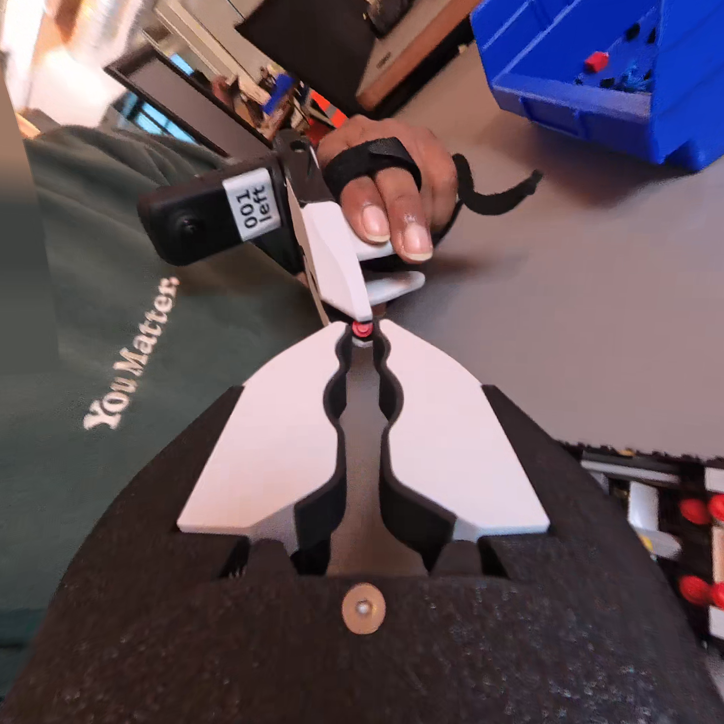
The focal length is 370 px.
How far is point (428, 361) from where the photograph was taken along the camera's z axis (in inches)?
4.11

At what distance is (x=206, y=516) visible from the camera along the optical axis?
0.217 feet

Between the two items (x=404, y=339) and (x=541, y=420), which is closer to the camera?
(x=404, y=339)

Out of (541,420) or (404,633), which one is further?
(541,420)

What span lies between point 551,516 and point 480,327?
200 mm

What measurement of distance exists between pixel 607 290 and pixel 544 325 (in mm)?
36

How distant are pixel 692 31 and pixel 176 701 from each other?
0.253m

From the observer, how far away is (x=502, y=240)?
28.3 centimetres

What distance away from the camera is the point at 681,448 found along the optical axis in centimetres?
14.6

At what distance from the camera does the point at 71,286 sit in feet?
0.789

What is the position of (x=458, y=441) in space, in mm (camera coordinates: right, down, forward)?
(21, 17, 80)

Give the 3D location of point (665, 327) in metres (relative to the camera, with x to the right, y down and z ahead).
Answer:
(0.142, -0.016, 0.172)

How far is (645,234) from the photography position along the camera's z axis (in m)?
0.202

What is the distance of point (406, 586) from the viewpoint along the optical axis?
0.053m

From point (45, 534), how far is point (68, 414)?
62 millimetres

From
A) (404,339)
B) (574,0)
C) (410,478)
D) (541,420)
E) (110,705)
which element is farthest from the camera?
(574,0)

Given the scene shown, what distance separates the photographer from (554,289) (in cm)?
22.6

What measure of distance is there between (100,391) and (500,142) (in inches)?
15.66

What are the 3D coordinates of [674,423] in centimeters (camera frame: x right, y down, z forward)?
(12.8, 2.5, 15.2)

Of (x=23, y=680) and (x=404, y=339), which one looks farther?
(x=404, y=339)

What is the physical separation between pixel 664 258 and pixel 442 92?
51.3 centimetres

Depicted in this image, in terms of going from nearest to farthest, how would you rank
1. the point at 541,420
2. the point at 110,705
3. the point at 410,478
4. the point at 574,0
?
the point at 110,705, the point at 410,478, the point at 541,420, the point at 574,0

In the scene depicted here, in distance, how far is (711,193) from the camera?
0.187m
